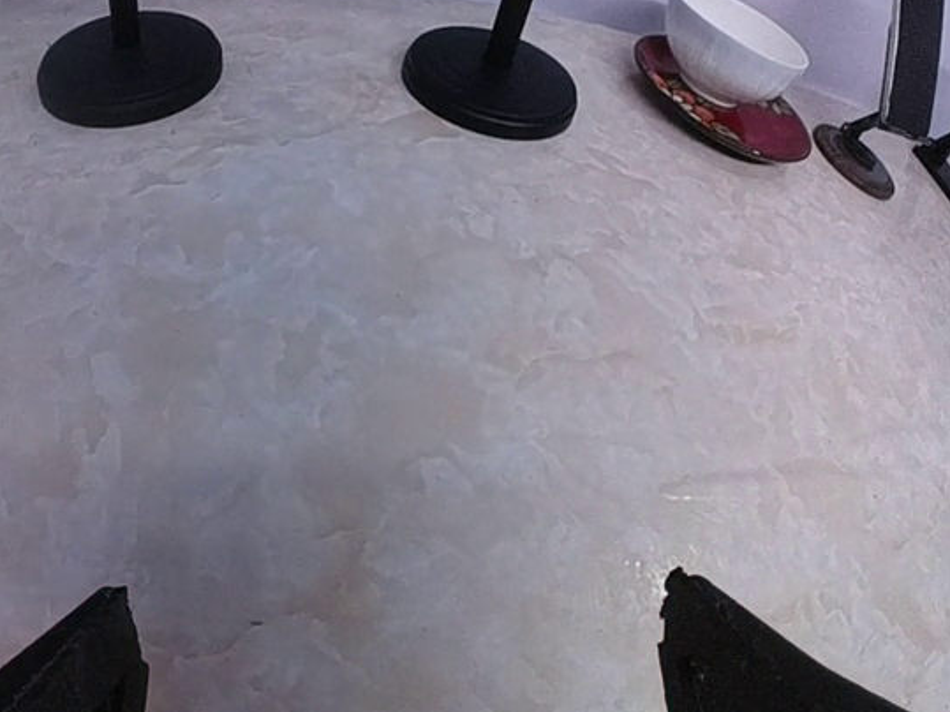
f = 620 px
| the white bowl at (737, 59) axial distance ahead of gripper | 0.335 meters |
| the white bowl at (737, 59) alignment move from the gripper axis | right by 0.237 meters / up by 0.089 meters |
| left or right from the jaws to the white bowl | right |
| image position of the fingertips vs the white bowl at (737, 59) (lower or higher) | lower |
